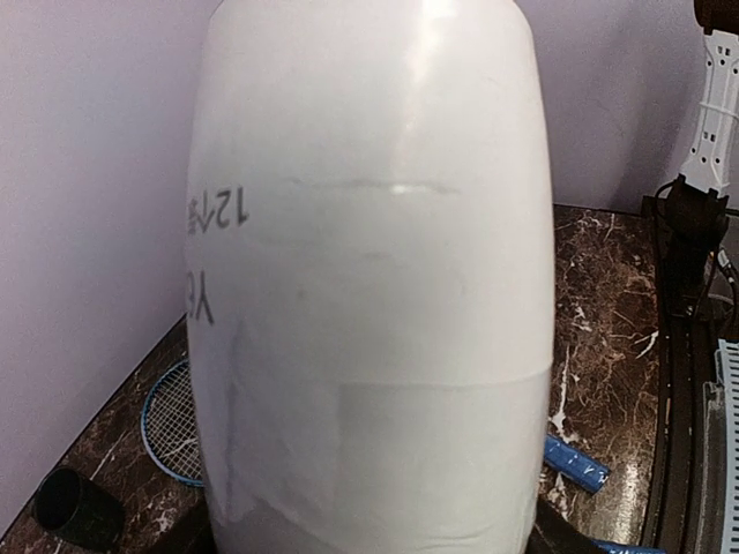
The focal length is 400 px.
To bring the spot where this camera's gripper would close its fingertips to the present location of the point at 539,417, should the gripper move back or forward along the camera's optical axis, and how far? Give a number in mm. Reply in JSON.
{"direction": "back", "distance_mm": 40}

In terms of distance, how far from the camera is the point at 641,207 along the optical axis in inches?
24.73

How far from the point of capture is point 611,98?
0.538 m

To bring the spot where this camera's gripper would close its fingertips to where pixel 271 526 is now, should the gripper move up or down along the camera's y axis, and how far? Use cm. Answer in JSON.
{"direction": "up", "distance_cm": 1.9}

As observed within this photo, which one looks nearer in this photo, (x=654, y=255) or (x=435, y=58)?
(x=435, y=58)

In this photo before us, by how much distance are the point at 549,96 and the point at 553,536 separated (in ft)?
2.309

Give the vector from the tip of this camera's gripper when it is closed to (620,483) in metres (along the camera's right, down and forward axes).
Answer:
(0.246, 0.141, 0.193)

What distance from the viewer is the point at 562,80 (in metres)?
0.558

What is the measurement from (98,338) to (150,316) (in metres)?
0.105

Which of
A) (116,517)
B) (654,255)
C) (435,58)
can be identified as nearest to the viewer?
(435,58)

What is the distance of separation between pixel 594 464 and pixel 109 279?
2.248ft

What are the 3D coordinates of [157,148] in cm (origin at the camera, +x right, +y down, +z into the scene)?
(-34.1, -21.9, 58.5)

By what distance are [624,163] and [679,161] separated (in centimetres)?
11.5

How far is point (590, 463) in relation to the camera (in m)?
0.295

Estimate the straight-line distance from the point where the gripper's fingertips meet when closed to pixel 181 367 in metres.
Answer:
0.537

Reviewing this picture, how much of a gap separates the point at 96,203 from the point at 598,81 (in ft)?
2.754

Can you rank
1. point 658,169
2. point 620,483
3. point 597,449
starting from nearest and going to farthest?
point 620,483, point 597,449, point 658,169

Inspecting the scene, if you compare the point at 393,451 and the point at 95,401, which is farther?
the point at 95,401

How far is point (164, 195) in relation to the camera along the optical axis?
61.4 cm

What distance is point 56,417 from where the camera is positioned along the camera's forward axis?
468 millimetres

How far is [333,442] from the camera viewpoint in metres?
0.044

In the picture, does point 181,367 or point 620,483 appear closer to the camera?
point 620,483

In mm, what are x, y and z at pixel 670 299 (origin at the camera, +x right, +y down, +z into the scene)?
(413, 28, 415)

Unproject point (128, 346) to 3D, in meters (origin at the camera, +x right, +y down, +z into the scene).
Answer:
(-0.391, 0.116, 0.586)

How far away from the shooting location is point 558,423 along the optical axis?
1.170ft

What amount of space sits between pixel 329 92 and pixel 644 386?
46.6 cm

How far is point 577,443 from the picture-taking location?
33.2 cm
